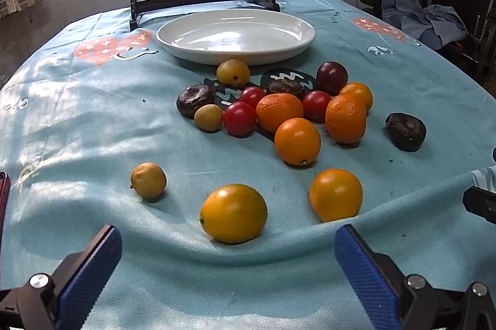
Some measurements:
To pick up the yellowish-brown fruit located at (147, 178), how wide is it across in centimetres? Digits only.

2.6

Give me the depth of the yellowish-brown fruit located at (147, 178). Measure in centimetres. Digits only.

18.4

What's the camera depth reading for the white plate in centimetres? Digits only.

42.5

